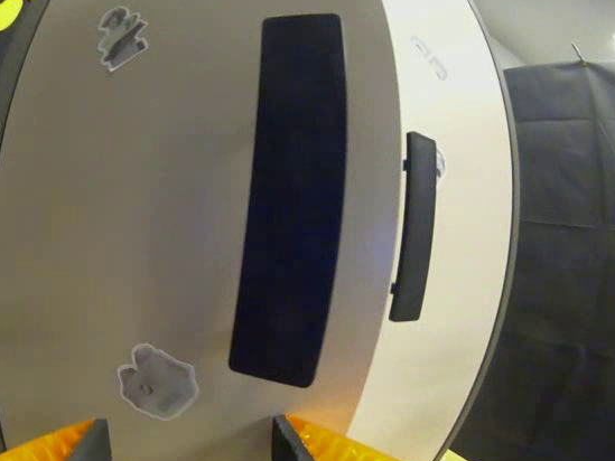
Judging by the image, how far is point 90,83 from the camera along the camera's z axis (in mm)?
143

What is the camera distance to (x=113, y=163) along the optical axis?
14.1 cm

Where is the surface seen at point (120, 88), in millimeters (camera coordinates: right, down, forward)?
(-83, -80, 142)

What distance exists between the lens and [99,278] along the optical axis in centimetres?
14.0

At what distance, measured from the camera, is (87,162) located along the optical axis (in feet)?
0.464

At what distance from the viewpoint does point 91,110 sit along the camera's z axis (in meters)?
0.142

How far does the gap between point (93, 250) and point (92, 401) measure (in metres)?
0.091

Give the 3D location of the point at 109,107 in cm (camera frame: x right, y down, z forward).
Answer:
(-8.9, -6.9, 14.2)

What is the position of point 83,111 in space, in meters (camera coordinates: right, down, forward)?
(-0.105, -0.071, 0.143)

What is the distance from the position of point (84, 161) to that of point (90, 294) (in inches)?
2.89

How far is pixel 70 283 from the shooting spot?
5.53 inches

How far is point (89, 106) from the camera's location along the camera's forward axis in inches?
5.61

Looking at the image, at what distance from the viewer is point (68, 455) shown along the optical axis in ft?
0.256

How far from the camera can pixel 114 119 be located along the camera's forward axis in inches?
5.56
